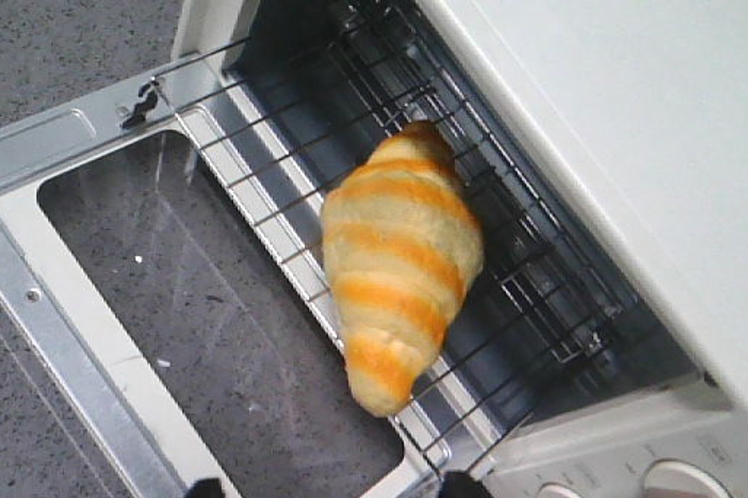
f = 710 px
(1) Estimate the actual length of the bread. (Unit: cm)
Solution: Approx. 11.2cm.
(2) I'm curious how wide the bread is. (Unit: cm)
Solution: Approx. 7.3cm.
